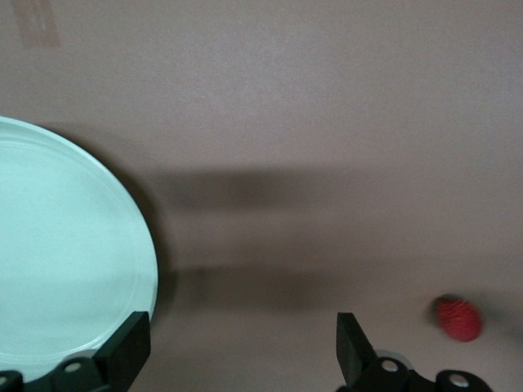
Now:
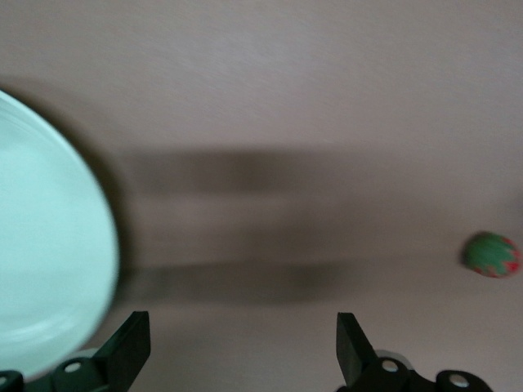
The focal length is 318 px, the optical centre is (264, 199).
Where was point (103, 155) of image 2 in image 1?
[136, 178]
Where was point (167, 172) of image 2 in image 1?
[193, 189]
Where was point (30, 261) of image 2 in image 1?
[77, 275]
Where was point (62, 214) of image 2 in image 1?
[103, 232]
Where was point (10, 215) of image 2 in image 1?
[59, 235]
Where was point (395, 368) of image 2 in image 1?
on the gripper
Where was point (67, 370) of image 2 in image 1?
on the gripper
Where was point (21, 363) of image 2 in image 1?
hidden
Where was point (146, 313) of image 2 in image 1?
on the gripper
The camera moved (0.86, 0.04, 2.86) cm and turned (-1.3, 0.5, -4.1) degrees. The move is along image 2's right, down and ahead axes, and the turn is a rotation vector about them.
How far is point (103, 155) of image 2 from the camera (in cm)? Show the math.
Match in image 1: (136, 178)
Lens distortion: small
Without the rotation = (136, 178) rotated by (1.3, -0.5, 4.1) degrees = (135, 161)
Parallax in x = 135 − 103 = 32 px
Pixels from centre = 135 − 264 = -129 px
Depth = (focal length × move right − pixels from centre × move ahead) / parallax = (318 × 0.86 − (-129) × 2.86) / 32 = (273.48 − (-368.94)) / 32 = 642.42 / 32 = 20.1 cm
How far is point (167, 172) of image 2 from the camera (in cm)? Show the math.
Match in image 1: (193, 189)
Lens distortion: small
Without the rotation = (193, 189) rotated by (1.3, -0.5, 4.1) degrees = (191, 177)
Parallax in x = 191 − 167 = 24 px
Pixels from centre = 191 − 264 = -73 px
Depth = (focal length × move right − pixels from centre × move ahead) / parallax = (318 × 0.86 − (-73) × 2.86) / 24 = (273.48 − (-208.78)) / 24 = 482.26 / 24 = 20.1 cm
